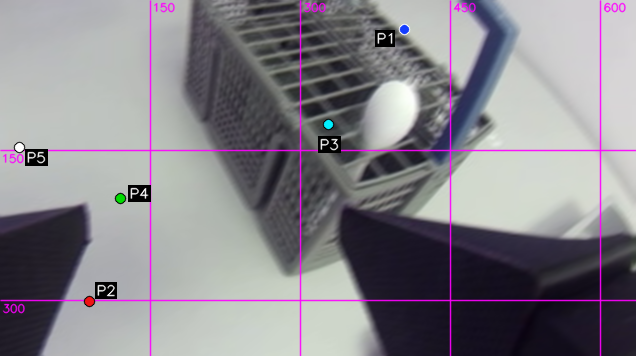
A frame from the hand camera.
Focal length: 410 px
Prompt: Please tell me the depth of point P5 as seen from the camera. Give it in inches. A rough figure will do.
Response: 11 inches

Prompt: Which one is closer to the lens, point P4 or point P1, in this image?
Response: Point P4

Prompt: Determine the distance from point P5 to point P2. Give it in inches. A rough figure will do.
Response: 6 inches

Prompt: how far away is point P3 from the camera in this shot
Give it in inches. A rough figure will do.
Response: 9 inches

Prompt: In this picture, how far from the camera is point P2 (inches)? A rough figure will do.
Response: 9 inches

